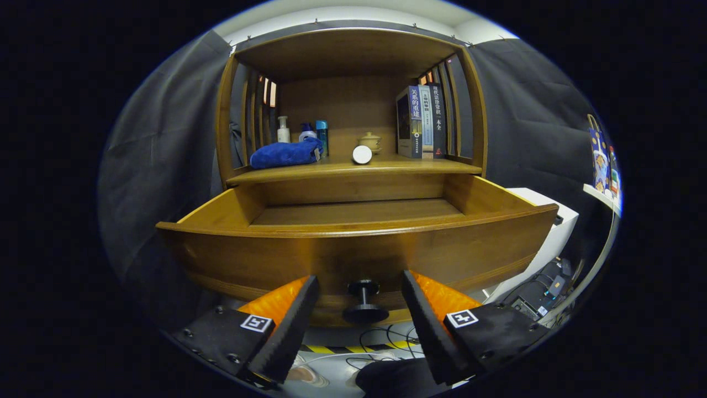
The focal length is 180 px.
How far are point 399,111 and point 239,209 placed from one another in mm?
594

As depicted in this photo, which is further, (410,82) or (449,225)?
(410,82)

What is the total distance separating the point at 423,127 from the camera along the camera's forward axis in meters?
0.44

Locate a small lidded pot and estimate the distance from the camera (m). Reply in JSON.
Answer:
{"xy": [370, 141], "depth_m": 0.554}

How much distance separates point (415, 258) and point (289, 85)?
79.6cm

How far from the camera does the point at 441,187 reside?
47.7cm

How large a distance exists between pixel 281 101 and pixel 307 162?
419 millimetres

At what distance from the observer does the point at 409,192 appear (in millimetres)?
478

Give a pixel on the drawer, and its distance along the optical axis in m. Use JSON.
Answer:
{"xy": [353, 251], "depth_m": 0.130}

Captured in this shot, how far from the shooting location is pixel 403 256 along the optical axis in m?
0.13

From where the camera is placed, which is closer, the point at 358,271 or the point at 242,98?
the point at 358,271

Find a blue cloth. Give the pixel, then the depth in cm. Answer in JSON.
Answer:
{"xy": [286, 153], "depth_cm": 40.6}

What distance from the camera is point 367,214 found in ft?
1.35

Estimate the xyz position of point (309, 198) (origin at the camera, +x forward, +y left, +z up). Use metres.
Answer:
(0.471, 0.131, 0.024)

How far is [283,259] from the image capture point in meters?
0.13

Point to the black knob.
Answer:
(364, 306)

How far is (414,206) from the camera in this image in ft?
1.47

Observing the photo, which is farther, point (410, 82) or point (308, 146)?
point (410, 82)

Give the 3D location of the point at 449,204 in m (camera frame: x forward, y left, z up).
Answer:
(0.446, -0.244, 0.005)

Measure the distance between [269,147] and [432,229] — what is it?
1.550 feet

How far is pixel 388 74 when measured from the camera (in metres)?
0.53
